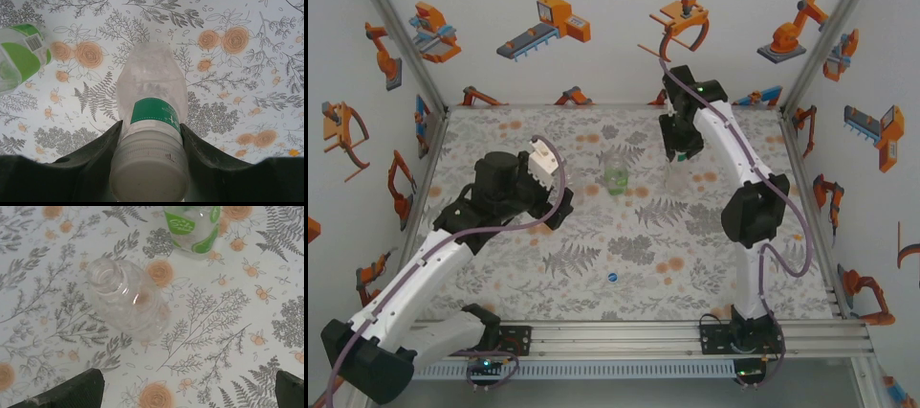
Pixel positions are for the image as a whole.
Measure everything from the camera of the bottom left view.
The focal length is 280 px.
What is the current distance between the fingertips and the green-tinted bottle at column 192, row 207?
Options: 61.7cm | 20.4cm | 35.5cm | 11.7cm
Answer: 20.4cm
